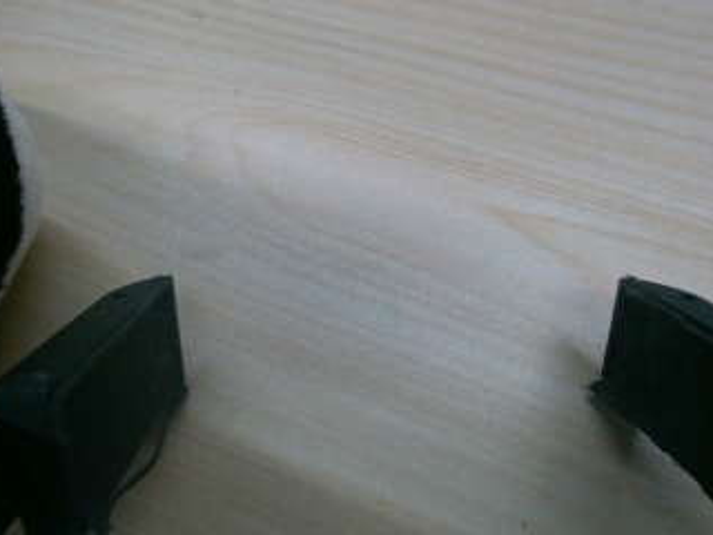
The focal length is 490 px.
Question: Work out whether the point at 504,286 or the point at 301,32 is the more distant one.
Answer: The point at 301,32 is further away.

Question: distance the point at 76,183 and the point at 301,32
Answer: Approximately 8.1 cm.

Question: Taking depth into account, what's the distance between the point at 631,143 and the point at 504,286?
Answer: About 5.9 cm apart.

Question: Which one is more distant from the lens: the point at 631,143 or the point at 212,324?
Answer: That would be the point at 631,143.

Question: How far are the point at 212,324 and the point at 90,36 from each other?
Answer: It comes to 10.9 cm.

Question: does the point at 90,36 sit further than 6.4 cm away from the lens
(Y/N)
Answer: Y

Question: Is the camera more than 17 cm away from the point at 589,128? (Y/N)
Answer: N

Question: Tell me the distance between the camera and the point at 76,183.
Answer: I'd say 12.4 cm.

